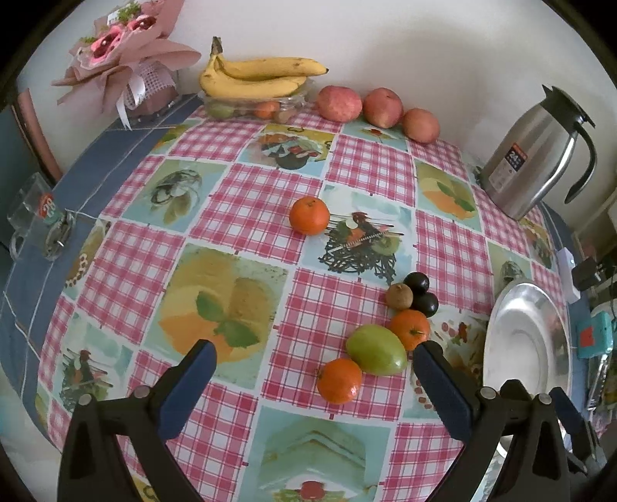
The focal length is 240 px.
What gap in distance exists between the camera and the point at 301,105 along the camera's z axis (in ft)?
1.056

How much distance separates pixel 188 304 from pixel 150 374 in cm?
7.7

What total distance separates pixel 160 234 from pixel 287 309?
16.6cm

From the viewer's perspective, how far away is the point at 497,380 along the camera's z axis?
0.188m

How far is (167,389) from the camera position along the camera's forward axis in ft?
0.206

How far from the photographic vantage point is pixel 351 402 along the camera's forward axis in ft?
0.572

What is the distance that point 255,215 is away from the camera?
0.245 meters

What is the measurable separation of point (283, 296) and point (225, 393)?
0.100 meters

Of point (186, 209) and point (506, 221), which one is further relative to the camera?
point (506, 221)

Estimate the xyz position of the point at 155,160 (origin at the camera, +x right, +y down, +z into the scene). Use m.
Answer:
(-0.239, -0.169, 0.273)

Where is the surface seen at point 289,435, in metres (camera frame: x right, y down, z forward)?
(-0.018, 0.130, 0.156)

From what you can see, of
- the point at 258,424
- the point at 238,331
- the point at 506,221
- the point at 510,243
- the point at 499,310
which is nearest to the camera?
the point at 258,424

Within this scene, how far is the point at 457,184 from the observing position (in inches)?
12.41

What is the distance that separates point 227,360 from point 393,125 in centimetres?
44.0

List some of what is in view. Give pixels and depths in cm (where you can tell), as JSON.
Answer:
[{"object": "kiwi", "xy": [400, 296], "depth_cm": 19.9}, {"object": "bowl", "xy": [498, 328], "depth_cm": 21.5}, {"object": "green mango", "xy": [376, 355], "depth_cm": 16.5}, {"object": "pink bouquet", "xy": [123, 70]}]

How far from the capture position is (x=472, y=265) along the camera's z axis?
25.0cm

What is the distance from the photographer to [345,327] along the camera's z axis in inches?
8.01

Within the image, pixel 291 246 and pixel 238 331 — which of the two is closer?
pixel 238 331
